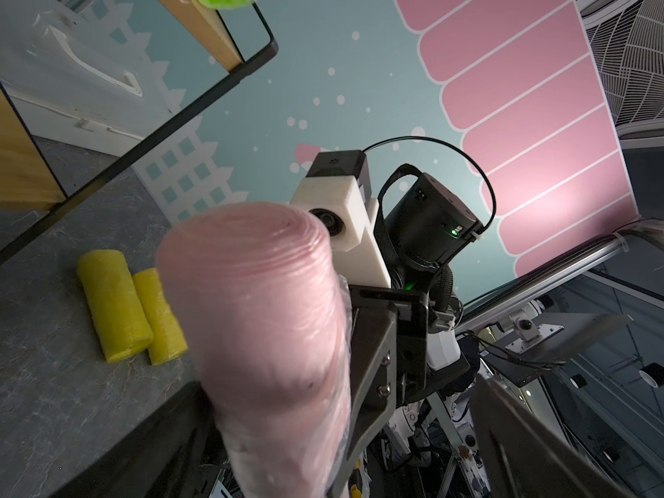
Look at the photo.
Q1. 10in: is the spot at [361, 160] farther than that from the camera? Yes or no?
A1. No

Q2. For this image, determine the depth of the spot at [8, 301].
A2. ~29.1cm

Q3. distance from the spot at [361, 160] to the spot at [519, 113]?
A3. ~61.3cm

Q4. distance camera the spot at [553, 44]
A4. ~53.8cm

